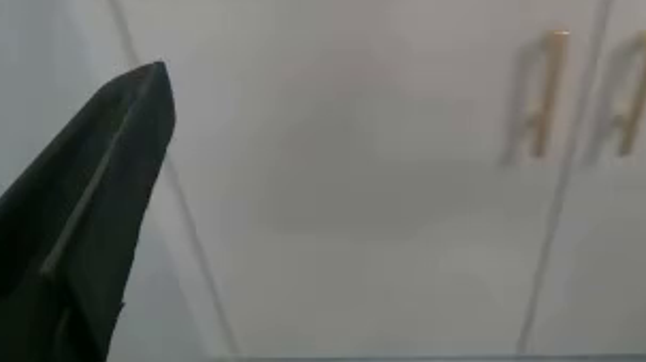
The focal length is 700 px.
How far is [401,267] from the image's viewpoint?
75.1 centimetres

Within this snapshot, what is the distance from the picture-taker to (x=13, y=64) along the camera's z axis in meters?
0.420

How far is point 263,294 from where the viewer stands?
0.797 m

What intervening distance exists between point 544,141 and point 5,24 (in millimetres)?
421

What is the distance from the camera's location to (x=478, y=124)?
1.914ft

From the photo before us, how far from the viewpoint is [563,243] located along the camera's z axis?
2.333ft

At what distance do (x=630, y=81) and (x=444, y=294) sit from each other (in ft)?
1.122

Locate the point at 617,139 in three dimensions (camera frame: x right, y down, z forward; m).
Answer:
(0.261, -0.037, 0.595)

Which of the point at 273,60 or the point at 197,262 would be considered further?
the point at 197,262

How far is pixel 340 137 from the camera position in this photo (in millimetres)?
599

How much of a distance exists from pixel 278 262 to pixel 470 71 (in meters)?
0.316

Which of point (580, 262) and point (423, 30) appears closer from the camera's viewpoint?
point (423, 30)

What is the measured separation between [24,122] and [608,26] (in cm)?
40.7

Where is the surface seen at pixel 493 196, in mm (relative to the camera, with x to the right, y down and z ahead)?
(163, 15, 657)

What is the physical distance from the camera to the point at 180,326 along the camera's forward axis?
80.9 cm

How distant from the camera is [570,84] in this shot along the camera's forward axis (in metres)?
0.544

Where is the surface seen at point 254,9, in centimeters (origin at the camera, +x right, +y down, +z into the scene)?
(-4.9, -12.4, 49.6)

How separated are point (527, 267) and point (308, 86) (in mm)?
346

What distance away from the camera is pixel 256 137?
1.969 feet

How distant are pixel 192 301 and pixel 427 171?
338 millimetres

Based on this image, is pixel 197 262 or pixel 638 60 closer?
pixel 638 60
